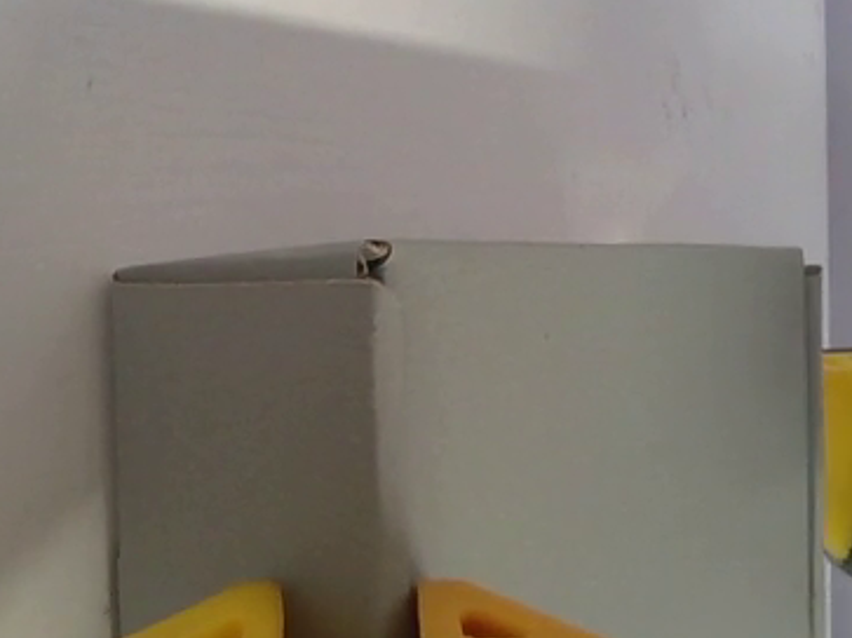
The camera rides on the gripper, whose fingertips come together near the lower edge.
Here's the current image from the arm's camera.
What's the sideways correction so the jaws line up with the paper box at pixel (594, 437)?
Right: 1.3 in
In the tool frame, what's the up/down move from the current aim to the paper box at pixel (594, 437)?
Up: 0.1 in
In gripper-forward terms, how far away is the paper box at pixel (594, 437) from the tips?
Roughly 1.2 in
